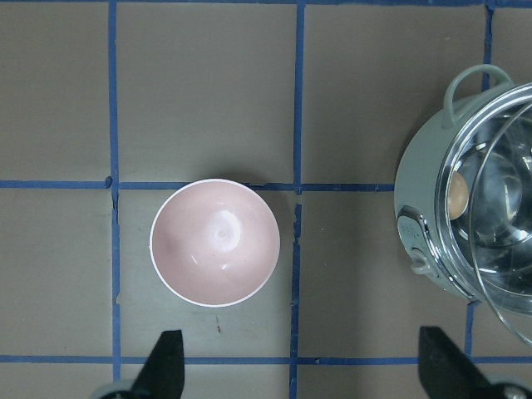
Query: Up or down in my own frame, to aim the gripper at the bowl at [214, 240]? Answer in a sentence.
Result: In gripper coordinates, the vertical direction toward the bowl at [214, 240] is down.
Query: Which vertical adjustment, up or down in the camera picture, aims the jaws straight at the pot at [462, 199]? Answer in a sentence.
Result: In the camera picture, the jaws need to travel toward the pot by going up.
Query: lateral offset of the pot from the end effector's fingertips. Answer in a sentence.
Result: The side-to-side move that centers the gripper on the pot is 20.9 centimetres to the right.
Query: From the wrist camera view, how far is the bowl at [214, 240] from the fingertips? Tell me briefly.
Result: Straight-line range from the fingertips to the bowl: 35.1 centimetres.
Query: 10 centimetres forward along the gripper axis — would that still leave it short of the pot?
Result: Yes.
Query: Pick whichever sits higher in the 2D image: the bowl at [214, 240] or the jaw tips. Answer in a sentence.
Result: In the 2D image, the bowl at [214, 240] appears higher than the jaw tips.
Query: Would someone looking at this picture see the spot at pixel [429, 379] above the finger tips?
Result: No.
